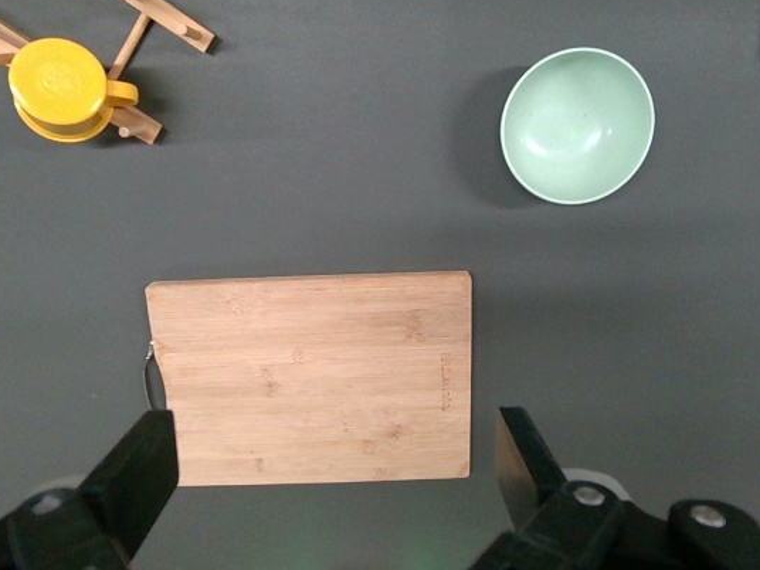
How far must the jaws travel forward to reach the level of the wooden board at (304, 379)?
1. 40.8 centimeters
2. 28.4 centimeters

1

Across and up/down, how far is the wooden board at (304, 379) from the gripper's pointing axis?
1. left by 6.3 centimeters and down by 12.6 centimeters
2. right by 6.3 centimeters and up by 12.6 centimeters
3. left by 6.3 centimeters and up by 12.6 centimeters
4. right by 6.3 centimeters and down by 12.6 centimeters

1

